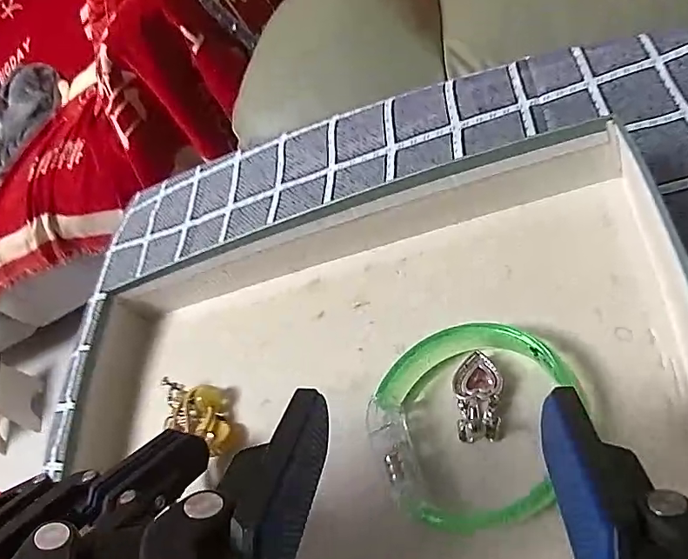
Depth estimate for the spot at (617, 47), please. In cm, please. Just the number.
25
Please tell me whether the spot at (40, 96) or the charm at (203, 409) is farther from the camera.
spot at (40, 96)
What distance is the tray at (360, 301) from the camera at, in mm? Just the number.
241
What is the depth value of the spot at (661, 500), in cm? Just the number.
7
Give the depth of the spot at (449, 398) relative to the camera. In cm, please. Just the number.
19
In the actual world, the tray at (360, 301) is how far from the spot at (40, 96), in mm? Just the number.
1385
